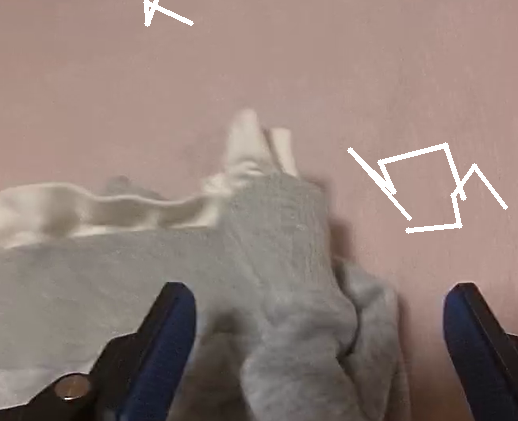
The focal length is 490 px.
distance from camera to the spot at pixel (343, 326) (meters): 0.142
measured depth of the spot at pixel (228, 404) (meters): 0.142
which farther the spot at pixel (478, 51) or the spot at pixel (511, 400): spot at pixel (478, 51)
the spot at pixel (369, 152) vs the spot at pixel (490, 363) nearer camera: spot at pixel (490, 363)
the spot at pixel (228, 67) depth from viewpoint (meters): 0.251
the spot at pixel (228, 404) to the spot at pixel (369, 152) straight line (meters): 0.104
